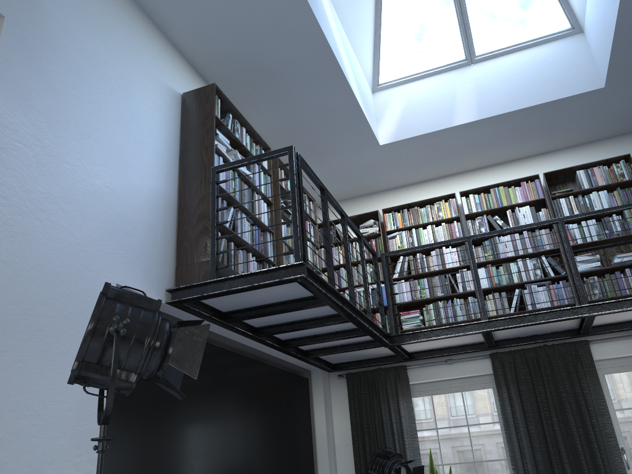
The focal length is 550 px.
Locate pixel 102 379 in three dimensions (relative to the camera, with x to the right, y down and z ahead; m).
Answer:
(-0.75, 0.58, 1.92)

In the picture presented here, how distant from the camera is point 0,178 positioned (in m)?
2.47

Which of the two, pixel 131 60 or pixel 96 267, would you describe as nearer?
pixel 96 267

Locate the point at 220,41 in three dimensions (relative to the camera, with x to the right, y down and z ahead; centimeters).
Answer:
(-76, -138, 433)

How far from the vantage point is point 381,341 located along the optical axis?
16.1 ft

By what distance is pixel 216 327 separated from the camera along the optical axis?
4.06 metres

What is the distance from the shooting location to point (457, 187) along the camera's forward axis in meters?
6.50

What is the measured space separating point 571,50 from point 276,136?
3102 millimetres

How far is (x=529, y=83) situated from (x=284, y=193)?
11.0 feet

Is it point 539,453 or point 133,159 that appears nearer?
point 133,159

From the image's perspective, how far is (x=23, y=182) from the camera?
259 cm

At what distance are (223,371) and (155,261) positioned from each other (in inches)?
47.1

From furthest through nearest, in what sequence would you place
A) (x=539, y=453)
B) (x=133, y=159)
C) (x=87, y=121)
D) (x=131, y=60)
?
(x=539, y=453) → (x=131, y=60) → (x=133, y=159) → (x=87, y=121)

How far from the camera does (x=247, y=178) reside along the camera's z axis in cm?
439

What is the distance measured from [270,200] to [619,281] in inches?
136

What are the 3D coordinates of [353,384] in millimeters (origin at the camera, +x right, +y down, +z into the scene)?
(404, 1831, 5921)

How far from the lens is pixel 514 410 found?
526 cm

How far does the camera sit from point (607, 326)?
5330 mm

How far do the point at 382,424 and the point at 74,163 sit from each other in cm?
416

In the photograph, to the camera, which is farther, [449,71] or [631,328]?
[449,71]

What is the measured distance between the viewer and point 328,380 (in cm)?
610

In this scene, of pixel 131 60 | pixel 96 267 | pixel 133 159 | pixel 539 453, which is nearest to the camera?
pixel 96 267

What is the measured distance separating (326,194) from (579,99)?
2.97 meters
